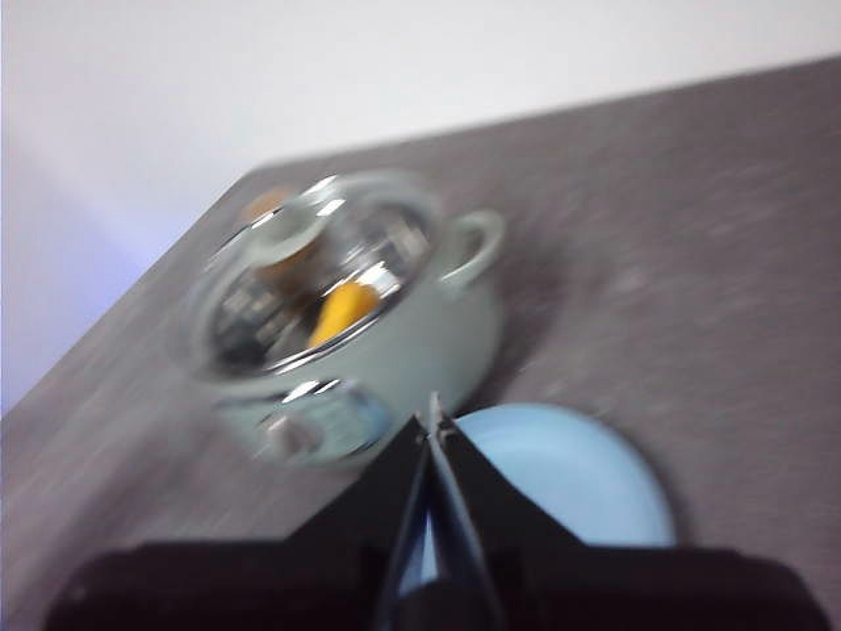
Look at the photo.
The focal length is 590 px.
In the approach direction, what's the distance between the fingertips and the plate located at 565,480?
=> 0.211 m
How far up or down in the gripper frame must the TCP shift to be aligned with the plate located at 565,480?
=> 0.173 m down
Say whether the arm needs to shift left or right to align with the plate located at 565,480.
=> right
